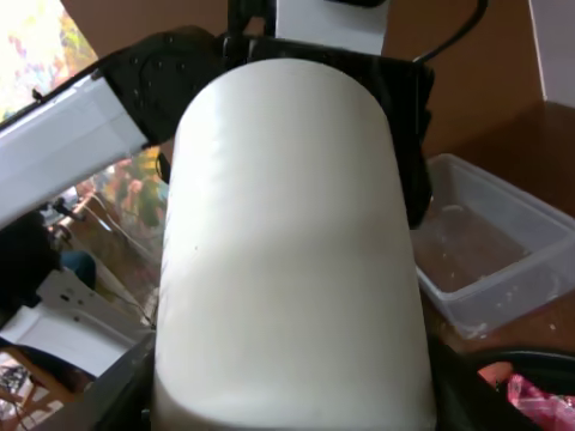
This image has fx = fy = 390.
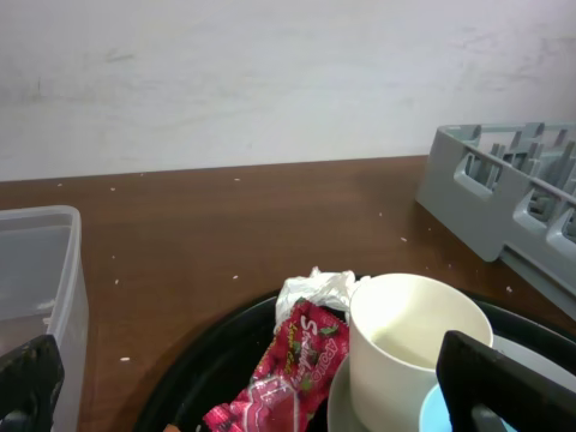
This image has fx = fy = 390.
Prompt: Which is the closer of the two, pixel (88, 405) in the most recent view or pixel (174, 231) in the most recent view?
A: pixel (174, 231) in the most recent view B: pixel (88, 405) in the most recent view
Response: B

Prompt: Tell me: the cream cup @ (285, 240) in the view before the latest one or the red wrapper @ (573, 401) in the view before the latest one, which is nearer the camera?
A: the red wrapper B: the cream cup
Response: B

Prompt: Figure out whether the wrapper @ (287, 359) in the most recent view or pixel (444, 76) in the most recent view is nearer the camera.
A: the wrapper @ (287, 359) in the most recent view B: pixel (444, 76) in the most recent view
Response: A

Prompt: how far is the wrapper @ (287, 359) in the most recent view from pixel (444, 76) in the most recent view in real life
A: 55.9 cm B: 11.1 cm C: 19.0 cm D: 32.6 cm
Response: A

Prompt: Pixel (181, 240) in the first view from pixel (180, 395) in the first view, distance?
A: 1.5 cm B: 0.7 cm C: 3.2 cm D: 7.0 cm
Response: C

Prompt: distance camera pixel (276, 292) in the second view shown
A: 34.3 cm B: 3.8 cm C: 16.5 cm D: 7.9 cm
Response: A

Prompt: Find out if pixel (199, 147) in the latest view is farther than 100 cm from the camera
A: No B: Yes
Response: A

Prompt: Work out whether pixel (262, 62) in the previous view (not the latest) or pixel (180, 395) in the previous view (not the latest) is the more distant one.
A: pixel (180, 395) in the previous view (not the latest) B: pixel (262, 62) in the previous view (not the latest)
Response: B

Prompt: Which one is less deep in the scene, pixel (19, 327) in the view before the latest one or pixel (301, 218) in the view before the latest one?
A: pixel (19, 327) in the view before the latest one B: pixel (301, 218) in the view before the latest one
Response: B

